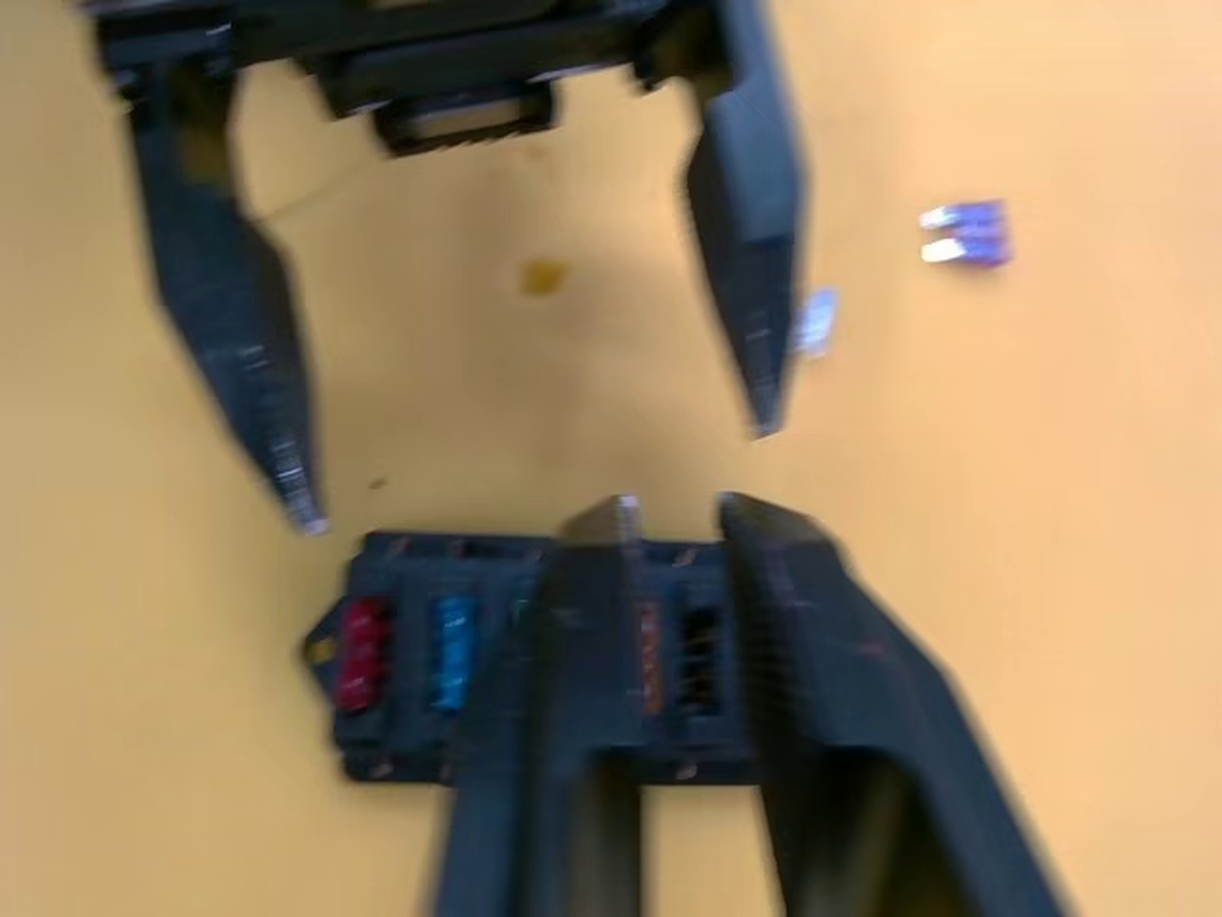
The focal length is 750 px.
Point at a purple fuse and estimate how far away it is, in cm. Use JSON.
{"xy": [965, 234], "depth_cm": 20.4}
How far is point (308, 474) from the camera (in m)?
0.118
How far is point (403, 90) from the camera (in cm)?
12.9
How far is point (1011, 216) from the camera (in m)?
0.207
